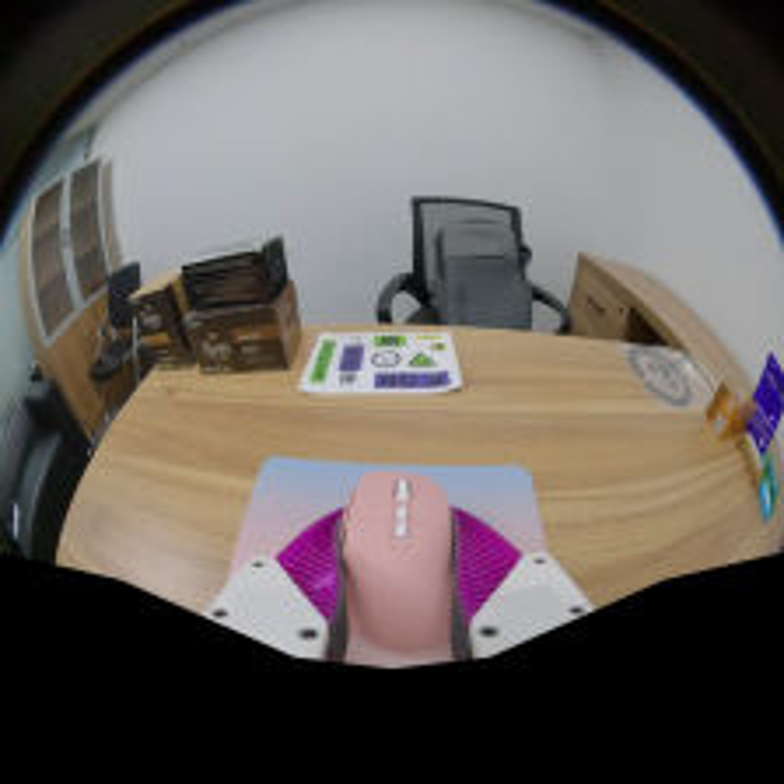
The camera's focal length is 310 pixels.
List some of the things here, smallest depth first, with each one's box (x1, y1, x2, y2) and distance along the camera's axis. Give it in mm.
- blue pink mouse pad: [228, 458, 546, 665], 258 mm
- brown cardboard box: [130, 273, 192, 368], 348 mm
- brown cardboard box: [182, 280, 301, 374], 373 mm
- white sticker sheet: [298, 332, 462, 396], 414 mm
- gray backpack: [434, 220, 532, 329], 924 mm
- black office chair: [378, 196, 570, 332], 992 mm

